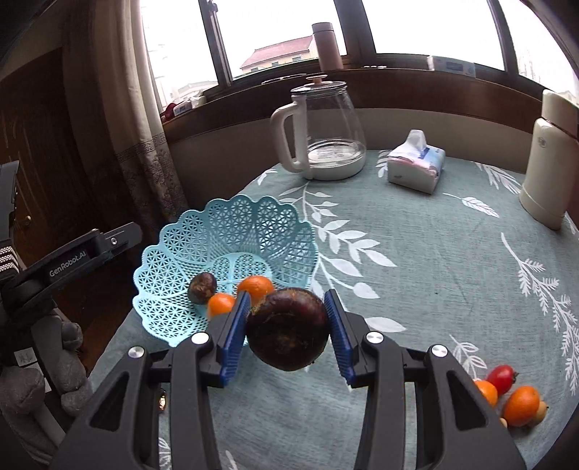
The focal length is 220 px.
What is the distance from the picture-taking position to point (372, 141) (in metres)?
0.55

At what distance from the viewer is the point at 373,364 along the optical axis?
6.3 centimetres

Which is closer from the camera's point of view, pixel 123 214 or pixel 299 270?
pixel 299 270

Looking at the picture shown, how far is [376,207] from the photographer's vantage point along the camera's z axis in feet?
1.05

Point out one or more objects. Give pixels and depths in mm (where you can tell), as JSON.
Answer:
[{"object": "teal leaf-print tablecloth", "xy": [415, 282], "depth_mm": 211}, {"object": "cream-coloured flask", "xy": [546, 173]}, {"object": "soft tissue pack", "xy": [415, 166], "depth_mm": 319}, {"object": "small red tomato-like fruit", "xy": [501, 378]}, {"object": "large dark purple-brown round fruit", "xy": [287, 329], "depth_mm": 94}]

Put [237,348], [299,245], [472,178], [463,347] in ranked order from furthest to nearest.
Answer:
[472,178], [299,245], [463,347], [237,348]

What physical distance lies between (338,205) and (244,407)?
0.30 m

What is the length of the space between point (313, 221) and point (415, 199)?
175 millimetres

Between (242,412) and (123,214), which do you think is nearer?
(242,412)

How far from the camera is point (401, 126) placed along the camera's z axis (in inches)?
19.31

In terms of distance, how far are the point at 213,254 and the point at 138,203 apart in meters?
0.93

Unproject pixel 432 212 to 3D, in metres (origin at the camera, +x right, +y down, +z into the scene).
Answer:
(0.219, -0.040, 0.282)

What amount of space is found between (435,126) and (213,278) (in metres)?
0.62

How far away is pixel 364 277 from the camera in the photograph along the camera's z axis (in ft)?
0.77

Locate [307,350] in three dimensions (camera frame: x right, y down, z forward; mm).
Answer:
(9, 51, 93)

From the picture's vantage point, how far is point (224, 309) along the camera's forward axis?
19.8 cm

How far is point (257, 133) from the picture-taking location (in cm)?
68.7

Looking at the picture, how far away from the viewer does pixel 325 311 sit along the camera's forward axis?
101 mm
